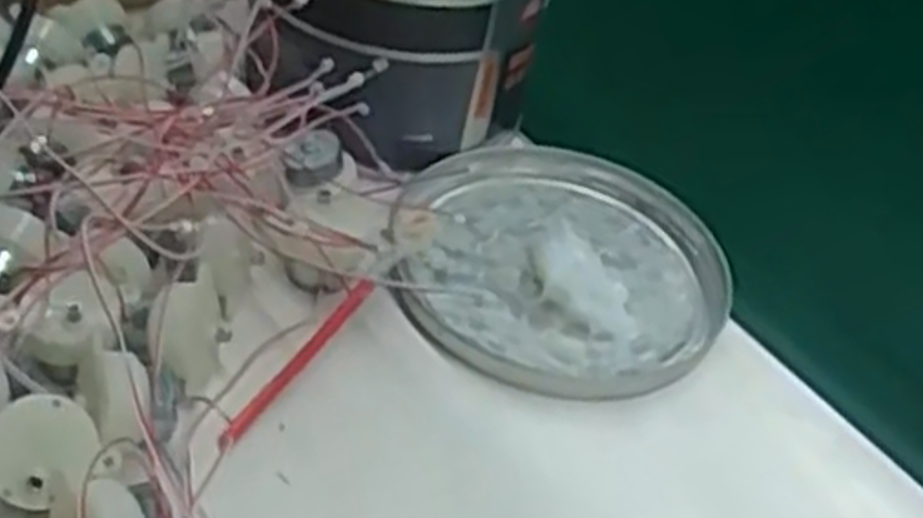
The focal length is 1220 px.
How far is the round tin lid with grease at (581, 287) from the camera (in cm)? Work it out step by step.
Edge pixels: (393, 270), (731, 272)
Actual span ≈ 13.3 cm
Apparent span = √((731 − 393)² + (272 − 270)²) = 338 px
Depth = focal length × actual span ÷ apparent span = 1220 × 13.3 ÷ 338 = 48.0 cm
